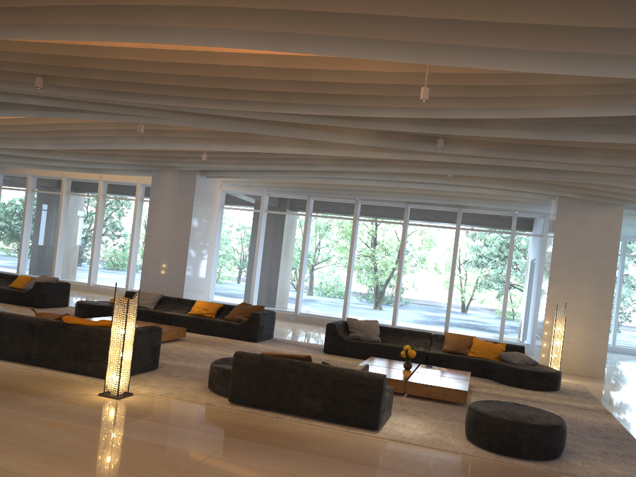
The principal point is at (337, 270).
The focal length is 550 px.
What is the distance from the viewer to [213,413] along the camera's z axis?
18.4 feet

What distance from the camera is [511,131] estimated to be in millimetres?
6994

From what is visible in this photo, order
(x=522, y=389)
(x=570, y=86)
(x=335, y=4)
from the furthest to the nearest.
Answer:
(x=522, y=389), (x=570, y=86), (x=335, y=4)

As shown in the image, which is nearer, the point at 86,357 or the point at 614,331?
the point at 86,357

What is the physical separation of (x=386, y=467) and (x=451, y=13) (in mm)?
3711

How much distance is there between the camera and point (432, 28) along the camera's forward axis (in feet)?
15.2

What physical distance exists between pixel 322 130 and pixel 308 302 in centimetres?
800

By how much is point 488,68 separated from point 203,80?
367 centimetres

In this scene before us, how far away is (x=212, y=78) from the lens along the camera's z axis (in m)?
6.85

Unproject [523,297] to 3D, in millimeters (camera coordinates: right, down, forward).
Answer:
(4750, 700, 14005)

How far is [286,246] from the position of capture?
15.7 metres

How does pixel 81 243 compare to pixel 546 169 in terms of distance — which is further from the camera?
pixel 81 243

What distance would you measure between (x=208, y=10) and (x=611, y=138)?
192 inches

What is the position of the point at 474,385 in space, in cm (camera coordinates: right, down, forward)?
(216, 182, 869)

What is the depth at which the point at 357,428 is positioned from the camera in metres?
5.60

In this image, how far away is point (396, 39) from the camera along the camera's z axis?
15.3 ft

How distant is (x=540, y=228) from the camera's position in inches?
549

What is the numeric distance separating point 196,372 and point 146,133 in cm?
523

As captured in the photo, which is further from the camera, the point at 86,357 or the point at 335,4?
the point at 86,357

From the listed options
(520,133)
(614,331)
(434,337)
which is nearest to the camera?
(520,133)

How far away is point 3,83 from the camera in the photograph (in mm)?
7386

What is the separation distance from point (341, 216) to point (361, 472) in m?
11.3

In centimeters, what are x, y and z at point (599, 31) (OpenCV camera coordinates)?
(213, -194, 447)
